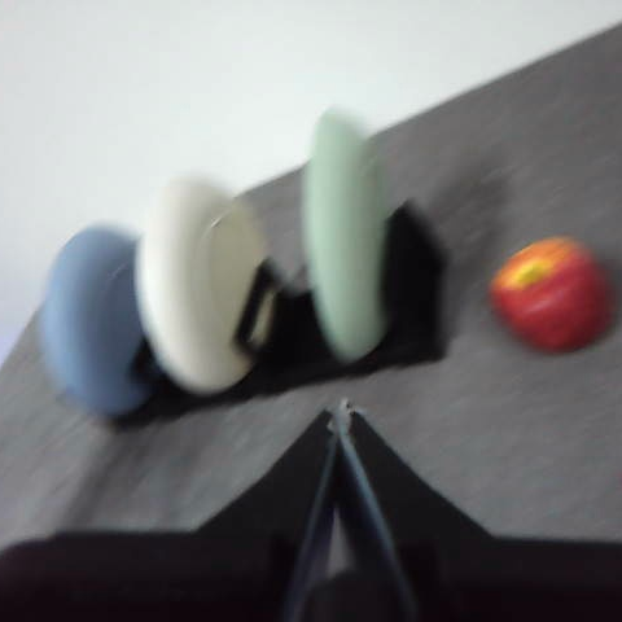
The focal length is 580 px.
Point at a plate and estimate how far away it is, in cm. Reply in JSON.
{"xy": [196, 299], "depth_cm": 46.9}
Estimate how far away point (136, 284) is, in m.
0.589
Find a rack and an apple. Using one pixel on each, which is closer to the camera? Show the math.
Rack: at (298, 329), depth ~ 57.7 cm
Apple: at (552, 294), depth ~ 37.4 cm
Depths: 37.4 < 57.7
Closer to the camera: apple
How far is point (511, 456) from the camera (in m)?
0.387
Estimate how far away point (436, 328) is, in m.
0.482
